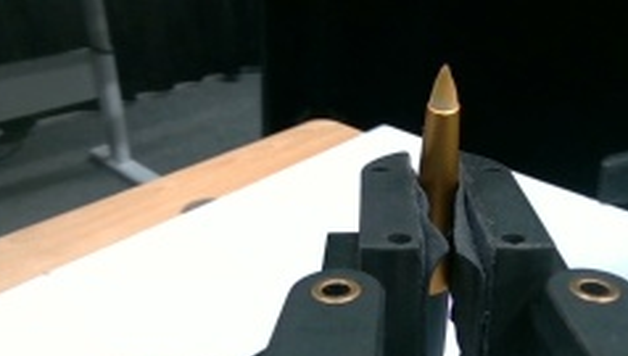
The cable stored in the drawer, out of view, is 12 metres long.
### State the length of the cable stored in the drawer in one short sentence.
The cable is 12 metres long.

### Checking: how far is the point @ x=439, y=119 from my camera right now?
About 0.11 metres.

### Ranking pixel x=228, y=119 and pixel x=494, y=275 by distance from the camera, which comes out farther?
The more distant is pixel x=228, y=119.

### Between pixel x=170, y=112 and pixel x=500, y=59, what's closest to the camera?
Looks like pixel x=500, y=59.

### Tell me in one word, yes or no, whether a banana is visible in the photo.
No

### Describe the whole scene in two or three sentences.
A dark gripper holds a slim, gold-coloured object with a pointed tip upright between its jaws. Beneath it is a white surface beside a light wood edge. The background is mostly dark, with a grey floor and a pale metal leg on the left.

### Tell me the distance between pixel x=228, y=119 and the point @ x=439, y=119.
Estimated: 2.29 metres.

